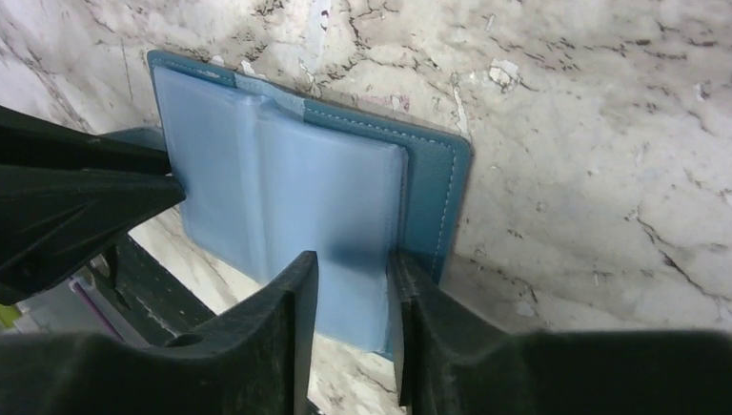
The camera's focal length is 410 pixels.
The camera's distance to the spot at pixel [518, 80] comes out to 10.5 cm.
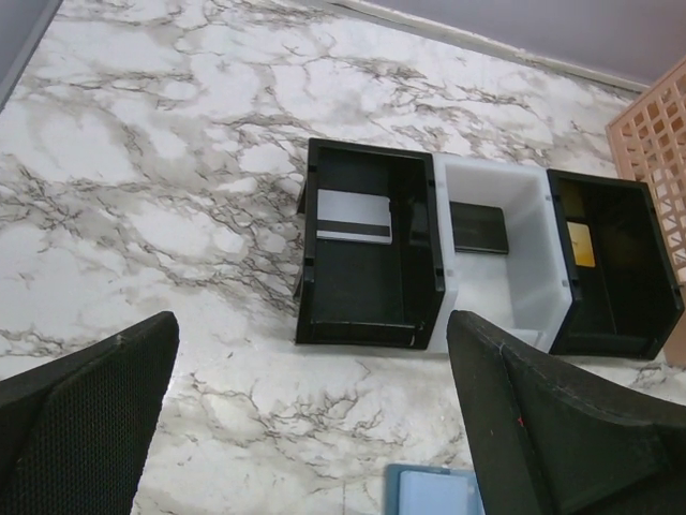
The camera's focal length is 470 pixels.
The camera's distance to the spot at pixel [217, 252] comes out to 44.5 cm.
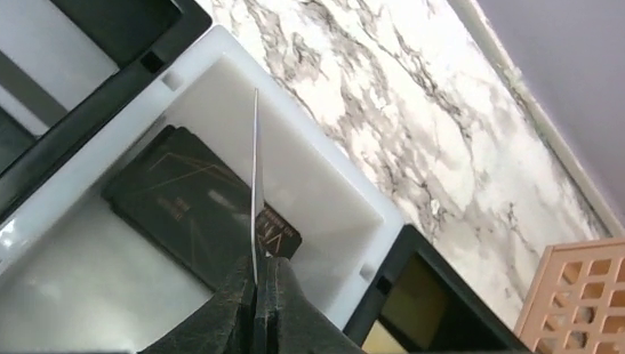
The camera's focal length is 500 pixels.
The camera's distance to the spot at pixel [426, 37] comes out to 39.1 cm.
